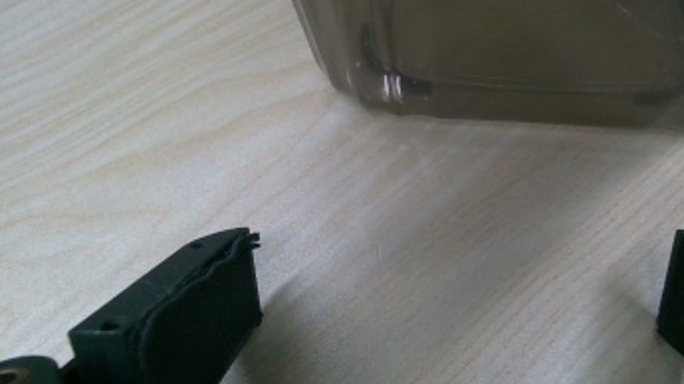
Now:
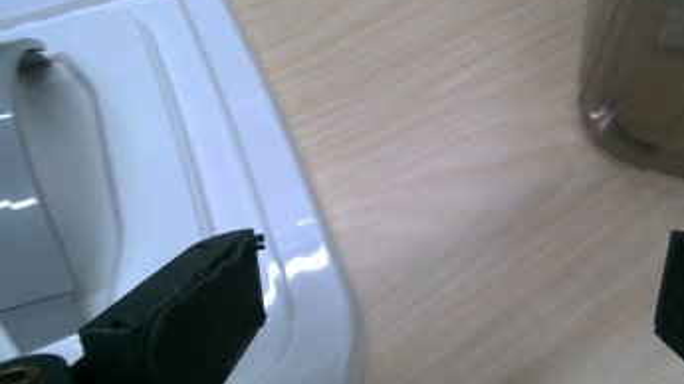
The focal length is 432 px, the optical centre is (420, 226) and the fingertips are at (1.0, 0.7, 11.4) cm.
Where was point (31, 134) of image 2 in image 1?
out of view
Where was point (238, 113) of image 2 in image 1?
out of view
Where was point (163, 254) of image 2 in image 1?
out of view
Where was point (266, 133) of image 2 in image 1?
out of view
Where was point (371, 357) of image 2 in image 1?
out of view
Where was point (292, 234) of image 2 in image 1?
out of view
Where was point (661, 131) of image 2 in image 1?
[432, 63]
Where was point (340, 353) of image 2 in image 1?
out of view
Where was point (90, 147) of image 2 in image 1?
out of view
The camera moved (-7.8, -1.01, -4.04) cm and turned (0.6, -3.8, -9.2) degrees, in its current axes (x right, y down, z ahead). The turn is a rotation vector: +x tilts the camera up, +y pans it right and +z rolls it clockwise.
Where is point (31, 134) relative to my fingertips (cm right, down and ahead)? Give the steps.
Same point in image 1: out of view, so can't triangulate
Estimated depth ≈ 16.2 cm
Right of the camera ≈ -14.8 cm
Down from the camera ≈ -3.5 cm
Offset = (right, down, depth) − fingertips = (-14.8, -3.5, 16.2) − (1.0, 0.7, 11.4) = (-15.8, -4.2, 4.8) cm
If I closed now, would that point be between the fingertips? no
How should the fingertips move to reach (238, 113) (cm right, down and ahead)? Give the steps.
Same point in image 1: out of view, so can't triangulate
Estimated depth ≈ 16.6 cm
Right of the camera = (x − centre x) × depth ÷ focal length = (238 − 420) × 16.6 ÷ 432 = -7.0 cm
Down from the camera = (y − centre y) × depth ÷ focal length = (113 − 226) × 16.6 ÷ 432 = -4.3 cm
Offset = (right, down, depth) − fingertips = (-7.0, -4.3, 16.6) − (1.0, 0.7, 11.4) = (-8.0, -5.0, 5.2) cm
If I closed now, would that point be between the fingertips? no
